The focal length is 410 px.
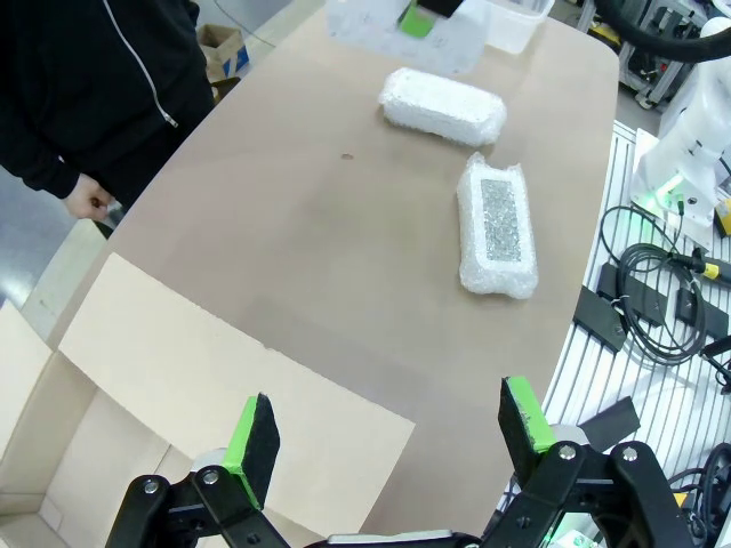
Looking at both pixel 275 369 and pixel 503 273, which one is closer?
pixel 275 369

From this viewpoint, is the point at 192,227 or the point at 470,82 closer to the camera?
the point at 192,227

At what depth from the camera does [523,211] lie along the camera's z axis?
46.8 cm

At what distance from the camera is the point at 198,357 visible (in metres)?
0.336

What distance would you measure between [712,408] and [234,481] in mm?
860

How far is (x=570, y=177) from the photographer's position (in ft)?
1.846

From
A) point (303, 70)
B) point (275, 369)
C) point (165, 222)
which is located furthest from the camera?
point (303, 70)

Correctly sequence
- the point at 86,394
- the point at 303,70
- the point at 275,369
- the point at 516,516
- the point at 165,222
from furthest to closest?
the point at 303,70
the point at 165,222
the point at 86,394
the point at 275,369
the point at 516,516

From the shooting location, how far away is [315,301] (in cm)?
47.6

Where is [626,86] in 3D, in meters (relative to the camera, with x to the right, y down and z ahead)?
(1.695, -1.375, 2.143)

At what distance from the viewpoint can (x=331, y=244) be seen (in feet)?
1.645

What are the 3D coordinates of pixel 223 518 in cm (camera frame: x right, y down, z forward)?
(-3.3, 5.0, 7.8)

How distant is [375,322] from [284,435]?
189mm

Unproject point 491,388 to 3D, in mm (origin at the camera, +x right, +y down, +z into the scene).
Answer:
(137, 111, 453)

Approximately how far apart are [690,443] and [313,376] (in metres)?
0.694

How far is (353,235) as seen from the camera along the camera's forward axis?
0.507 meters

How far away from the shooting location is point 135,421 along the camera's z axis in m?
0.428

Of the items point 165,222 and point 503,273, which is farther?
point 165,222

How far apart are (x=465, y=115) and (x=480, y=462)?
0.440 m

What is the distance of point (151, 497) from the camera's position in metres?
0.081

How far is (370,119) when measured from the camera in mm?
574

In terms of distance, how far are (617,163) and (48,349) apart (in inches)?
40.43

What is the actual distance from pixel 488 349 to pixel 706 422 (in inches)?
21.04
